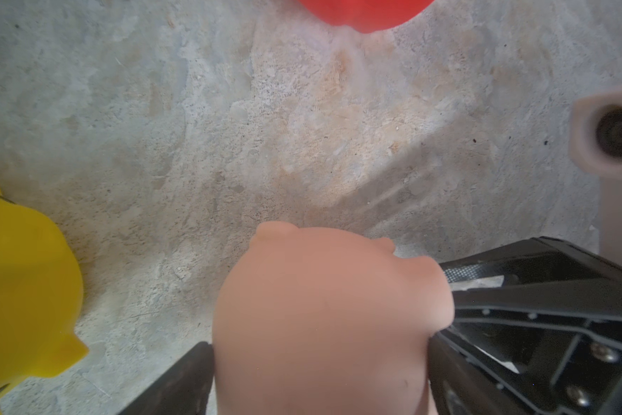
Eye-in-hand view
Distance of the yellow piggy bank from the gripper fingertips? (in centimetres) Around 12.3 cm, I'd say.
